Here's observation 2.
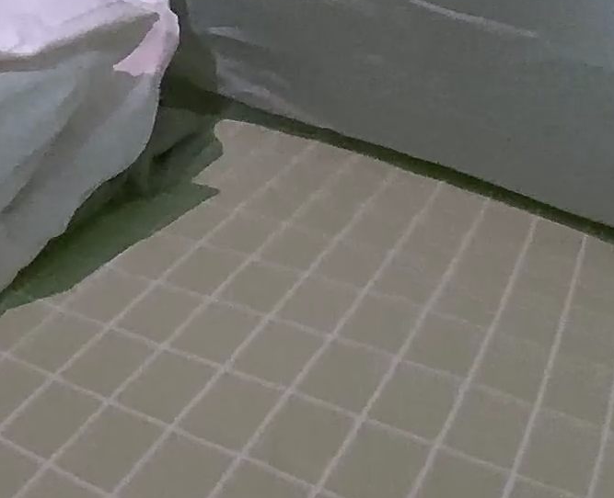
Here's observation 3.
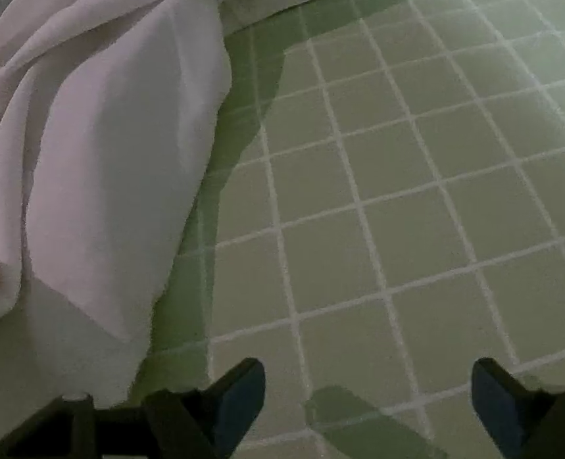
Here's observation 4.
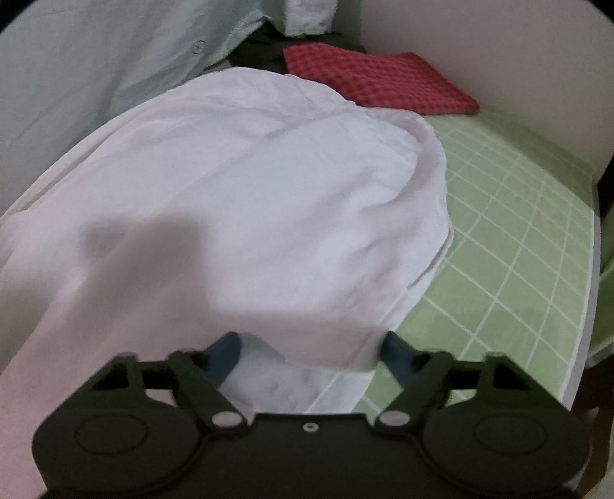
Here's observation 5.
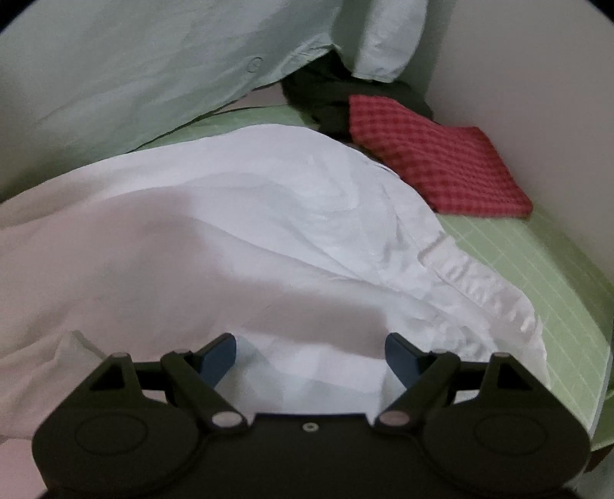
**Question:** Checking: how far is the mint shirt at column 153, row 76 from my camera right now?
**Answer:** 10.0 inches.

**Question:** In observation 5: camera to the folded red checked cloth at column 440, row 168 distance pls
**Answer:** 11.6 inches.

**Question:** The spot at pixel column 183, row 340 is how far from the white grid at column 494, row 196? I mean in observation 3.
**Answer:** 5.6 inches.

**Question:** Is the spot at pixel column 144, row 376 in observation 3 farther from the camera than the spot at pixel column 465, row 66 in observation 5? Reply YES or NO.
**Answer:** NO.

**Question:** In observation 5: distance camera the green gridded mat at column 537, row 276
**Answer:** 10.4 inches.

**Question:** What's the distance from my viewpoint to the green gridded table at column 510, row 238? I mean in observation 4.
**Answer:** 7.7 inches.

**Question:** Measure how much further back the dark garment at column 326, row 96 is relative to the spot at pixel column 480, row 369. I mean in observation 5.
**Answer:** 11.2 inches.

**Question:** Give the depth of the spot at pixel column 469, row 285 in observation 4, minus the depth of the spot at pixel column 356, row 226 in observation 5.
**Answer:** -3.5 inches.

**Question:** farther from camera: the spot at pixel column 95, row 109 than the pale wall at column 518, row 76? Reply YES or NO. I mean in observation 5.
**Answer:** NO.

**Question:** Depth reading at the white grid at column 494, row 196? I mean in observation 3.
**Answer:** 7.6 inches.

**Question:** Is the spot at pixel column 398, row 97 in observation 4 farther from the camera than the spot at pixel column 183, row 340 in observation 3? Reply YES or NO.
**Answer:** YES.

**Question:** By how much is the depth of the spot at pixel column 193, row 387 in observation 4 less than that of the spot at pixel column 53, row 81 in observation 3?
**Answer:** 6.9 inches.

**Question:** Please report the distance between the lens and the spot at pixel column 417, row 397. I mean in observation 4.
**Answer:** 2.5 inches.

